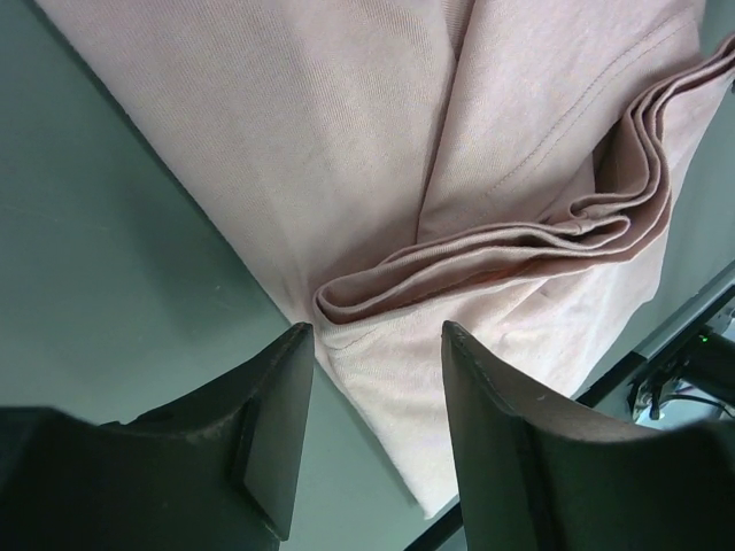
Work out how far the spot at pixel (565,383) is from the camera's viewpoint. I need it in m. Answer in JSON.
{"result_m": 0.297}
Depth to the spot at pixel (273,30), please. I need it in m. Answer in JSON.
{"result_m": 0.111}
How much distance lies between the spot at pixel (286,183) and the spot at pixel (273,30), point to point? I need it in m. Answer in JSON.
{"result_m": 0.040}
